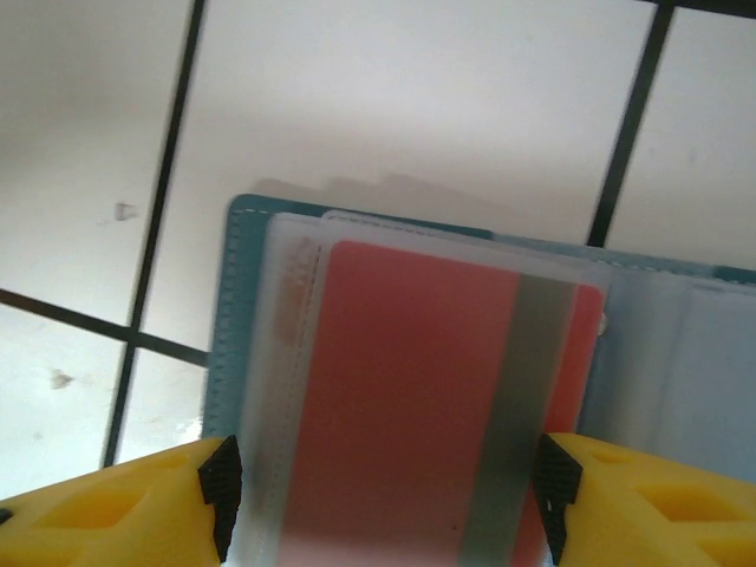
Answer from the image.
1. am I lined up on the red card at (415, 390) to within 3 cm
yes
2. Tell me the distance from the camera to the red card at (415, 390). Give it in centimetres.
about 9.0 cm
